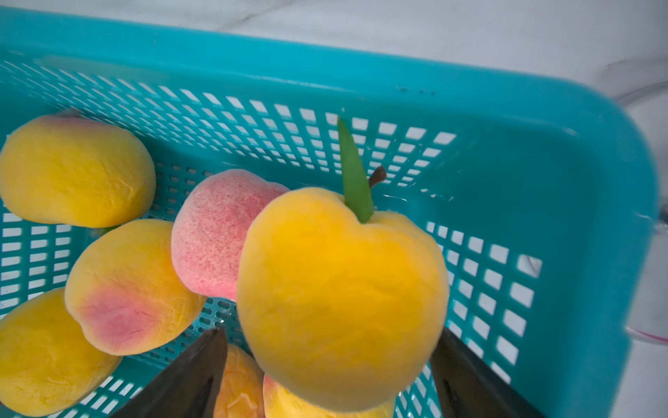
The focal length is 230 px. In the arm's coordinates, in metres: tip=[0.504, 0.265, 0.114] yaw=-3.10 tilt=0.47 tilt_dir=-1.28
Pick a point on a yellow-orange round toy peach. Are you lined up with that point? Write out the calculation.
Yellow-orange round toy peach: at (340, 296)
Where the gripper would land: (327, 342)
Error right in the picture ≈ 0.007 m
Error up in the picture ≈ 0.027 m
Picture right, in the arm's axes = (cos(yaw), sin(yaw)) = (cos(-3.10), sin(-3.10)) = (-0.999, -0.042)
Picture up, in the arm's axes = (-sin(yaw), cos(yaw)) = (0.042, -0.999)
Move = error right × picture right + error up × picture up = 0.007 × (-0.999, -0.042) + 0.027 × (0.042, -0.999) = (-0.006, -0.027) m
New position = tip + move = (0.504, 0.265) + (-0.006, -0.027) = (0.498, 0.238) m
Length of the move = √((-0.006)² + (-0.027)²) = 0.028 m
Lined up (within 0.02 m)? 0.028 ≥ 0.02, so no
